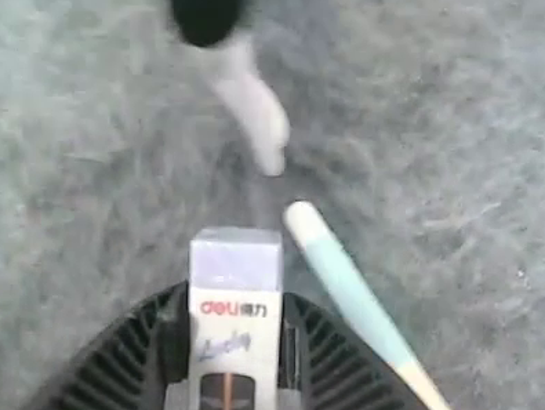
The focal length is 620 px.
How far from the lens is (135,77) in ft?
0.75

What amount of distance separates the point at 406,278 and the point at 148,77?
117mm

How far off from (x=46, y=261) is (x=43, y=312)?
0.02m

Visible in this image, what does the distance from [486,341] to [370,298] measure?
0.04 m

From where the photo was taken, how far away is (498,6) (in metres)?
0.24

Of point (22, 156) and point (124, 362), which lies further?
point (22, 156)

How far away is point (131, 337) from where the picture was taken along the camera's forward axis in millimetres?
113

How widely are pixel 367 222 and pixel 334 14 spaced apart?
83 millimetres

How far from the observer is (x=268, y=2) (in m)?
0.24

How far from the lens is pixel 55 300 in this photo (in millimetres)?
207

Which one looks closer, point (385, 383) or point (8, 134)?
point (385, 383)

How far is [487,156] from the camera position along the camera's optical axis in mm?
225

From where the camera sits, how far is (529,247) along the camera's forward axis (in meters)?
0.22

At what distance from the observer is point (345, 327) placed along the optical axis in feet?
0.39

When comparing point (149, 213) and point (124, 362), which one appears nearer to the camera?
point (124, 362)

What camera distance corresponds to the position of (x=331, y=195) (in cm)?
21.9

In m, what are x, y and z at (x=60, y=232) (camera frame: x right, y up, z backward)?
(-0.072, -0.009, -0.213)

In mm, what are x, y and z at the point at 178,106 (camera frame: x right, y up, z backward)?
(-34, 35, -225)

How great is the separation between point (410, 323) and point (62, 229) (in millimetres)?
122

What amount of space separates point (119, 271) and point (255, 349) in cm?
10.2

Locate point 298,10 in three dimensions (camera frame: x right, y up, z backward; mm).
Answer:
(10, 74, -238)
